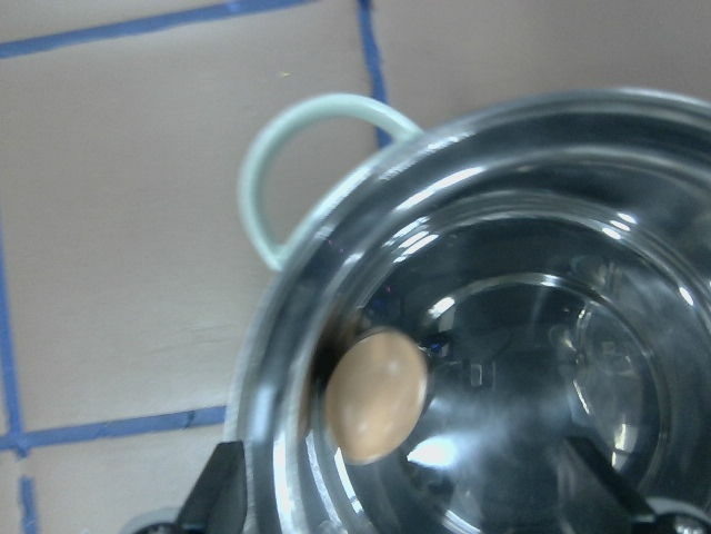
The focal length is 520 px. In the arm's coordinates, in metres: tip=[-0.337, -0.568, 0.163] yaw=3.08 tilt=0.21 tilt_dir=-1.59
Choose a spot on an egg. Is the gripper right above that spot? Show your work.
Egg: pixel (376, 388)
Spot straight below the gripper: (388, 407)
Error right in the image ≈ -0.006 m
Error up in the image ≈ 0.009 m
Image right, in the arm's axes = (cos(yaw), sin(yaw)) = (cos(3.08), sin(3.08)) = (-0.998, 0.062)
Image up, in the arm's axes = (-sin(yaw), cos(yaw)) = (-0.062, -0.998)
Move = error right × image right + error up × image up = -0.006 × (-0.998, 0.062) + 0.009 × (-0.062, -0.998) = (0.005, -0.009) m
Goal = tip + move = (-0.337, -0.568) + (0.005, -0.009) = (-0.332, -0.577) m
Distance to move = √(0.005² + (-0.009)²) = 0.010 m
Lined up (within 0.02 m)? 0.010 < 0.02, so yes
